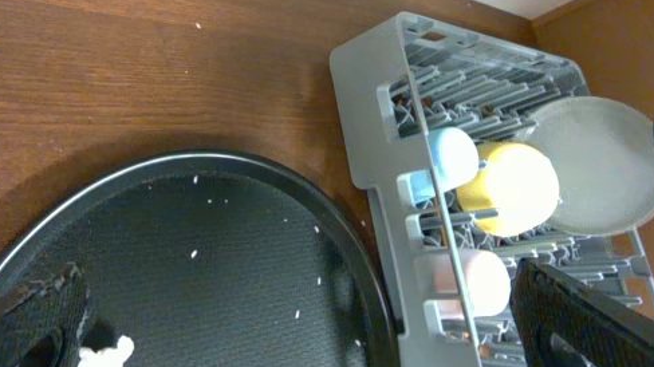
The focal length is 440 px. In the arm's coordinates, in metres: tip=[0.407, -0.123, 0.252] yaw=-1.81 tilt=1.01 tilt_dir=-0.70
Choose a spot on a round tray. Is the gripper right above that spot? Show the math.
Round tray: at (217, 251)
Going straight down, the gripper lands at: (76, 300)
Error right in the picture ≈ 0.100 m
Error up in the picture ≈ 0.042 m
Picture right, in the arm's axes = (cos(yaw), sin(yaw)) = (cos(-1.81), sin(-1.81)) = (-0.237, -0.972)
Picture up, in the arm's axes = (-sin(yaw), cos(yaw)) = (0.972, -0.237)
Move = error right · picture right + error up · picture up = 0.100 · (-0.237, -0.972) + 0.042 · (0.972, -0.237) = (0.017, -0.107) m
Target = tip + move = (0.407, -0.123) + (0.017, -0.107) = (0.424, -0.230) m
Distance to move = √(0.017² + (-0.107)²) = 0.108 m
Lined up (within 0.02 m)? 0.108 ≥ 0.02, so no
